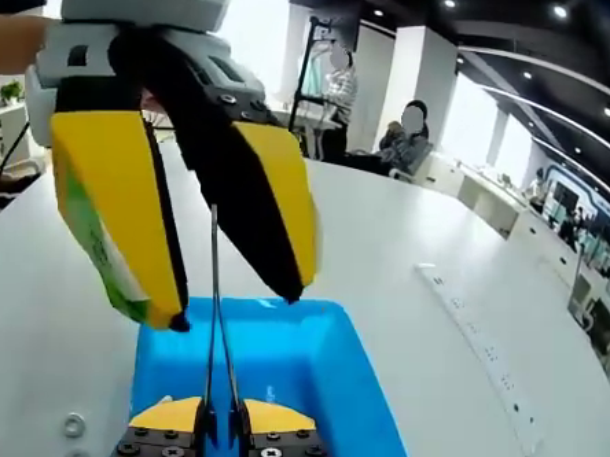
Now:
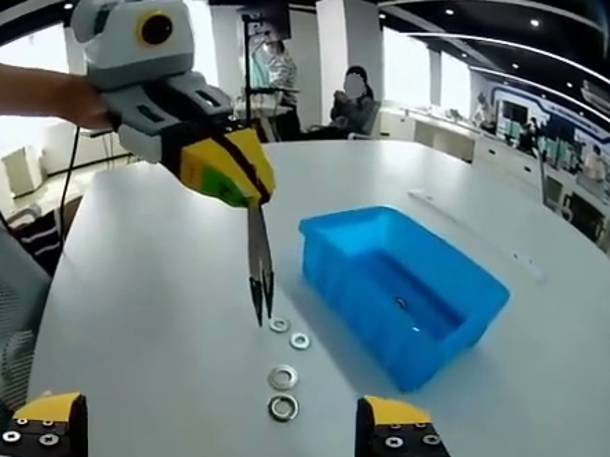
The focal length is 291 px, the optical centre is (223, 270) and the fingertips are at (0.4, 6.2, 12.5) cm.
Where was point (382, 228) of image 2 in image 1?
[318, 332]
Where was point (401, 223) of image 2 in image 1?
[343, 331]
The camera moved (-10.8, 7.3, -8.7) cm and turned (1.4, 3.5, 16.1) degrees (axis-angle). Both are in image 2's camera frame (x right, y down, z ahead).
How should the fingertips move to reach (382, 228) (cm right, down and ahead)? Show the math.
Same point in image 1: (318, 332)
Lens distortion: too large to triangulate
Depth by eye ≈ 27.6 cm
Right of the camera ≈ 17.0 cm
Down from the camera ≈ -4.5 cm
Offset = (right, down, depth) − fingertips = (17.0, -4.5, 27.6) − (0.4, 6.2, 12.5) = (16.6, -10.7, 15.1) cm
Between the fingers? no
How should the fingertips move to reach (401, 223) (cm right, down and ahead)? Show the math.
Same point in image 1: (343, 331)
Lens distortion: too large to triangulate
Depth by eye ≈ 25.5 cm
Right of the camera ≈ 18.2 cm
Down from the camera ≈ -4.8 cm
Offset = (right, down, depth) − fingertips = (18.2, -4.8, 25.5) − (0.4, 6.2, 12.5) = (17.8, -11.0, 13.0) cm
Between the fingers? no
